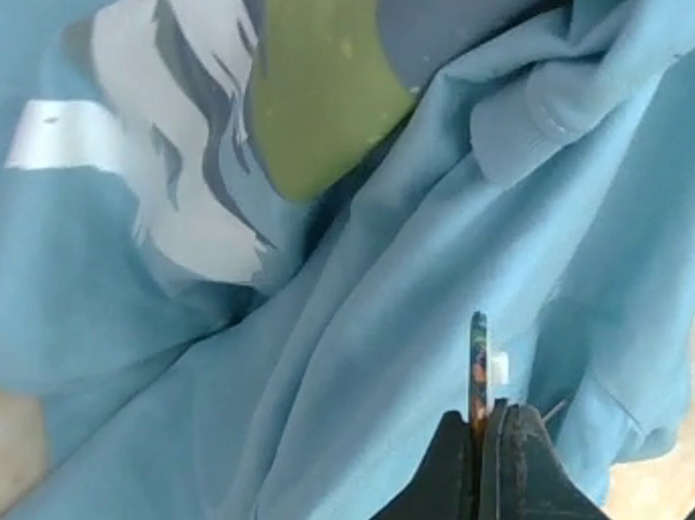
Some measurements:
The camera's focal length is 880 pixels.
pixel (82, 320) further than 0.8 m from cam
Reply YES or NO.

NO

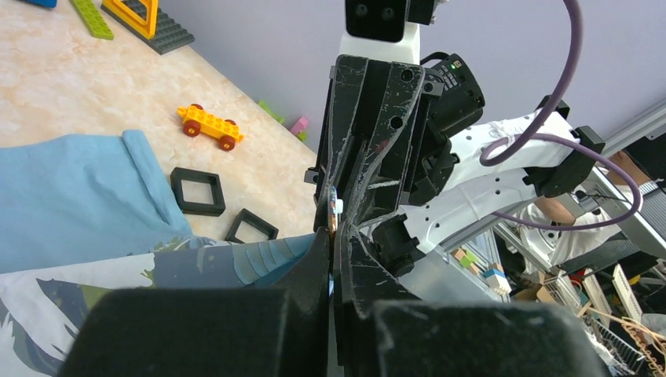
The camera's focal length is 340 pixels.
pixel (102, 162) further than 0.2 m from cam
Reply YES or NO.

YES

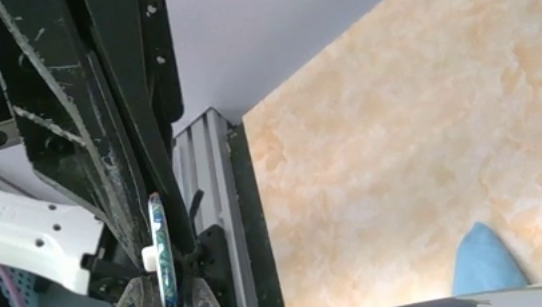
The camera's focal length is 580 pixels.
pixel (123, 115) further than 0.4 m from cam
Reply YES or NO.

NO

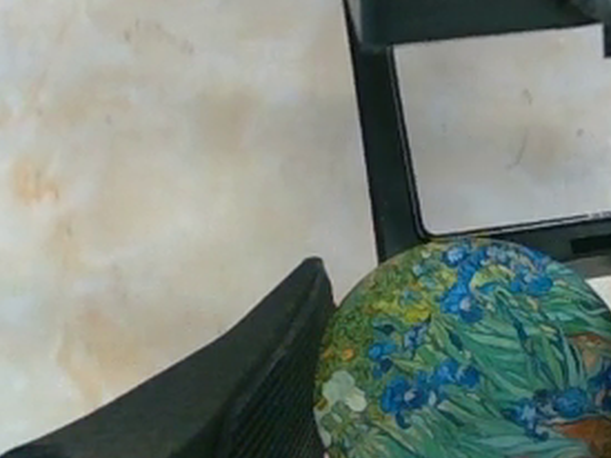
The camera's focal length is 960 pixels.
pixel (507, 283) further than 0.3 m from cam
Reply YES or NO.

NO

